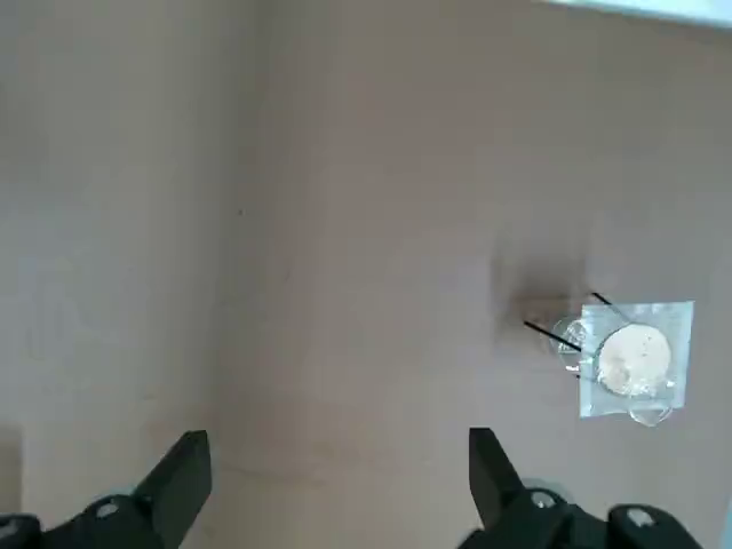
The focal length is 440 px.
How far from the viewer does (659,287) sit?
606mm

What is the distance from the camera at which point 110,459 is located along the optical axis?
22.95 inches

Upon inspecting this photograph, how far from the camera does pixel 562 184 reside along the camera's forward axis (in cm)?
57.7

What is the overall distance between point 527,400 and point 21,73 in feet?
2.476

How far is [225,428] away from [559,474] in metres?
0.477

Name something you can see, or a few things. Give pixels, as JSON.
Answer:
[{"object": "wire stand", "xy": [554, 336]}]

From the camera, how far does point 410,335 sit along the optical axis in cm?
59.0

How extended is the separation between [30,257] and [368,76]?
472mm

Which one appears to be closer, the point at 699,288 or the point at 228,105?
the point at 228,105

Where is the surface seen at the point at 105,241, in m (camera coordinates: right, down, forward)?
(-0.324, -0.043, 0.544)

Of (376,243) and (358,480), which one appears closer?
(376,243)

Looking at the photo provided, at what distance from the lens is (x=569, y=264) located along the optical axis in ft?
1.945

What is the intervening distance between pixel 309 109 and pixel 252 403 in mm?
385

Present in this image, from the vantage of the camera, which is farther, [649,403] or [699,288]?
[699,288]

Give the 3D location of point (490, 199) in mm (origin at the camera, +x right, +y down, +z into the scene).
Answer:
(159, -99, 573)

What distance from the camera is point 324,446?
60.4 cm

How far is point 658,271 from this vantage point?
60.3 centimetres

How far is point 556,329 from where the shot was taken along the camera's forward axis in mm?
597
